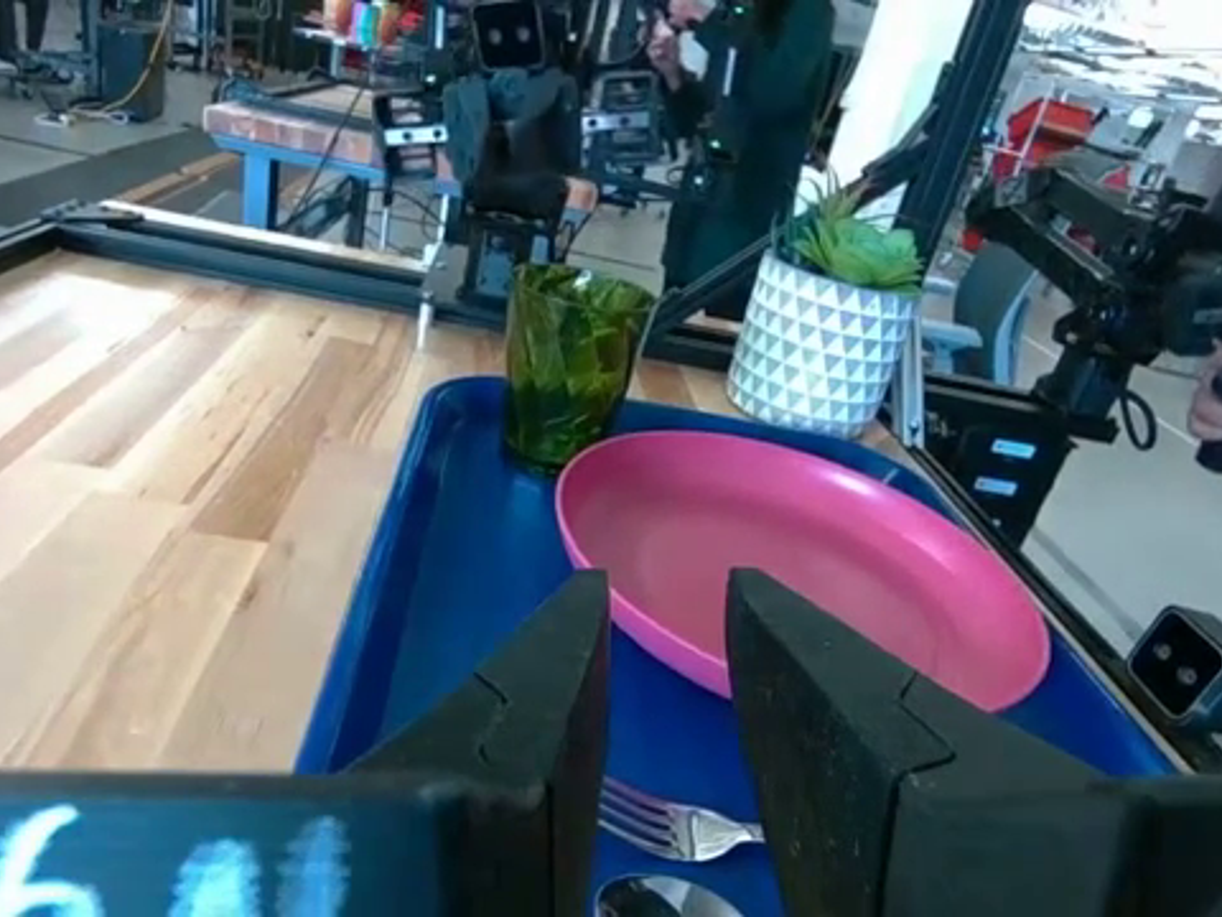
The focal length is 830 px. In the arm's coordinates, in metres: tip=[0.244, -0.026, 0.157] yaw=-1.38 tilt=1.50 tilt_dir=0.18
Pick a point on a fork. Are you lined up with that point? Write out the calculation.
Fork: pixel (683, 831)
Going straight down, the gripper lands: below the picture
Error right in the picture ≈ 0.053 m
Error up in the picture ≈ 0.120 m
Picture right, in the arm's axes = (cos(yaw), sin(yaw)) = (cos(-1.38), sin(-1.38)) = (0.190, -0.982)
Picture up, in the arm's axes = (-sin(yaw), cos(yaw)) = (0.982, 0.190)
Move = error right * picture right + error up * picture up = 0.053 * (0.190, -0.982) + 0.120 * (0.982, 0.190) = (0.128, -0.029) m
Goal = tip + move = (0.244, -0.026) + (0.128, -0.029) = (0.372, -0.055) m
Length of the move = sqrt(0.128^2 + (-0.029)^2) = 0.131 m
Lined up (within 0.02 m)? 0.131 >= 0.02, so no
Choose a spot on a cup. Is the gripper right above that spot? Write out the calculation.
Cup: pixel (576, 314)
Going straight down, the gripper lands: below the picture
Error right in the picture ≈ -0.016 m
Error up in the picture ≈ 0.377 m
Picture right, in the arm's axes = (cos(yaw), sin(yaw)) = (cos(-1.38), sin(-1.38)) = (0.190, -0.982)
Picture up, in the arm's axes = (-sin(yaw), cos(yaw)) = (0.982, 0.190)
Move = error right * picture right + error up * picture up = -0.016 * (0.190, -0.982) + 0.377 * (0.982, 0.190) = (0.367, 0.087) m
Goal = tip + move = (0.244, -0.026) + (0.367, 0.087) = (0.611, 0.061) m
Length of the move = sqrt(0.367^2 + 0.087^2) = 0.377 m
Lined up (within 0.02 m)? 0.377 >= 0.02, so no
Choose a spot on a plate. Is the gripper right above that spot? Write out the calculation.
Plate: pixel (688, 505)
Going straight down, the gripper lands: below the picture
Error right in the picture ≈ 0.071 m
Error up in the picture ≈ 0.346 m
Picture right, in the arm's axes = (cos(yaw), sin(yaw)) = (cos(-1.38), sin(-1.38)) = (0.190, -0.982)
Picture up, in the arm's axes = (-sin(yaw), cos(yaw)) = (0.982, 0.190)
Move = error right * picture right + error up * picture up = 0.071 * (0.190, -0.982) + 0.346 * (0.982, 0.190) = (0.353, -0.004) m
Goal = tip + move = (0.244, -0.026) + (0.353, -0.004) = (0.597, -0.030) m
Length of the move = sqrt(0.353^2 + (-0.004)^2) = 0.353 m
Lined up (within 0.02 m)? 0.353 >= 0.02, so no
